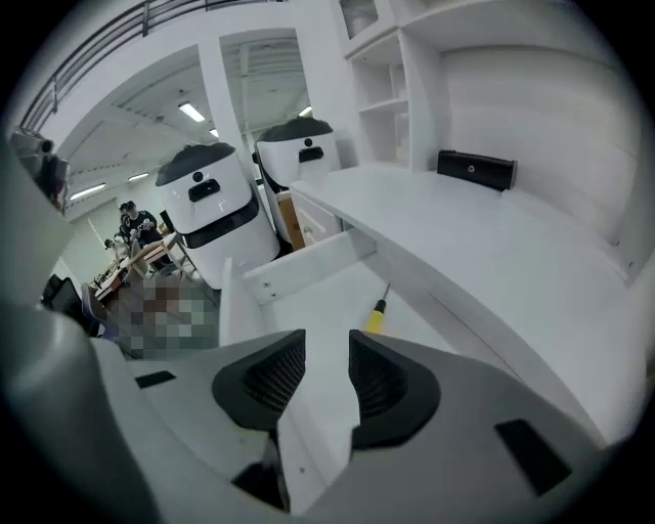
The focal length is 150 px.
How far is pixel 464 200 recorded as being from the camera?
242mm

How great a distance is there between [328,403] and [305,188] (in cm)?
48.9

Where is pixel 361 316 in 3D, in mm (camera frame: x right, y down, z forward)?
(50, 90, 232)

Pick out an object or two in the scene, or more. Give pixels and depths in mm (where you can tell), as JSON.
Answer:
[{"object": "black box", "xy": [475, 169]}, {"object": "yellow-handled screwdriver", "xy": [376, 317], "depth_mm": 212}, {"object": "open white drawer", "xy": [298, 268], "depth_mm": 277}]

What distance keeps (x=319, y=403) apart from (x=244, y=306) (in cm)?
16.3

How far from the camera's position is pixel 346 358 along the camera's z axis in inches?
7.32

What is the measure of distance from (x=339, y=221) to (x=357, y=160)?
0.925 meters

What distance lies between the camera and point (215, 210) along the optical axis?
67.6 cm

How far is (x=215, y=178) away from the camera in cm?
61.4

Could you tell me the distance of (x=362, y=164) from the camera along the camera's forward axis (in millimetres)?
627

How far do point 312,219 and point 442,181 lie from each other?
15.07 inches

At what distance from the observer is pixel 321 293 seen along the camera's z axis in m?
0.282

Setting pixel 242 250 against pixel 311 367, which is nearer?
pixel 311 367

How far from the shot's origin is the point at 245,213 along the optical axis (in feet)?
2.620

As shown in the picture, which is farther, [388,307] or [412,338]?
[388,307]

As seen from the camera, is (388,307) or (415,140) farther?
(415,140)

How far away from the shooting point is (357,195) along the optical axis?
313 mm

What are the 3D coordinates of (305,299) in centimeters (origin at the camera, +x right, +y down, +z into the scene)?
(-4.4, 7.3, 27.6)
